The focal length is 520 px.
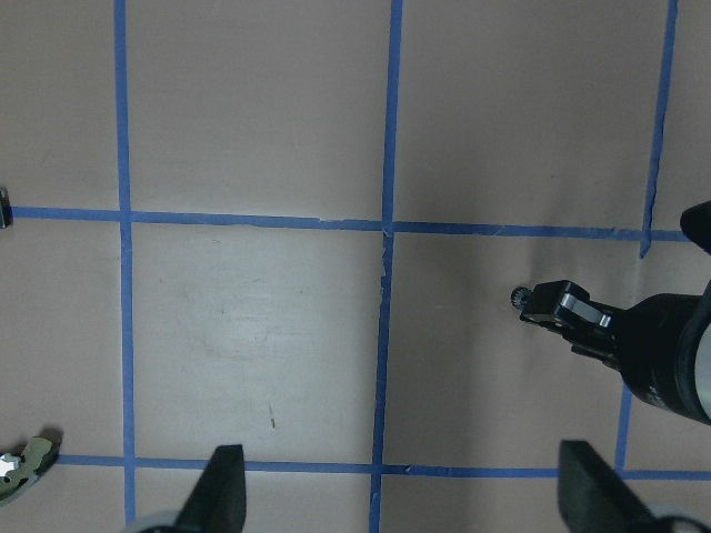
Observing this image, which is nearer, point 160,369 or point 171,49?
point 171,49

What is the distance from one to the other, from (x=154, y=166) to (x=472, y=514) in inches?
17.93

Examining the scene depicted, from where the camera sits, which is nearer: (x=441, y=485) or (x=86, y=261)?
(x=86, y=261)

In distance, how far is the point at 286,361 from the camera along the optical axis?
19.37 inches

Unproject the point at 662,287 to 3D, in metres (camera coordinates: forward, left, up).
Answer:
(0.490, -0.289, -0.018)

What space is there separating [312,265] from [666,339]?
0.950 feet

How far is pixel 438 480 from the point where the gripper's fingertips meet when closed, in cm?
38.9

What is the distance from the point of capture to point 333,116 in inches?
18.18

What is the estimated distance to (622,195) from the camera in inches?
18.78

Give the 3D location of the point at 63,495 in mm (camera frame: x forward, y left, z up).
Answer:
(506, 291, -224)

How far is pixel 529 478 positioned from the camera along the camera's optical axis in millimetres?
513

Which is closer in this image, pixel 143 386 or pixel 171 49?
pixel 171 49

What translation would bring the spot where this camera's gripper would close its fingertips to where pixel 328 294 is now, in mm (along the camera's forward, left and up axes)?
(324, 41, 33)

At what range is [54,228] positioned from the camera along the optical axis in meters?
0.47

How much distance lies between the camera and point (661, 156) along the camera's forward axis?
1.551 feet

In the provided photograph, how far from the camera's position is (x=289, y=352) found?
0.49 meters

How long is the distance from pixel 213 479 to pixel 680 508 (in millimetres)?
571

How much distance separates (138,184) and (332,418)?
0.28m

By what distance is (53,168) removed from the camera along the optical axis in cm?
46.3

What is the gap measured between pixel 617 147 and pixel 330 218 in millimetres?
270

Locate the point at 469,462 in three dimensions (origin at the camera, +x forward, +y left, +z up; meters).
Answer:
(0.510, -0.110, -0.192)

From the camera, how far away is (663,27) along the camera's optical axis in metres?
0.46

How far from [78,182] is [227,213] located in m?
0.14

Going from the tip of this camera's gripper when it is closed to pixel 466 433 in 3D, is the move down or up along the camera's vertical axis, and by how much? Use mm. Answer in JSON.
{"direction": "down", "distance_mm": 105}

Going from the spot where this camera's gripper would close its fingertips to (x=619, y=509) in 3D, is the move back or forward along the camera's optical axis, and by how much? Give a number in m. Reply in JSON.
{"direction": "back", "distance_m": 0.049}
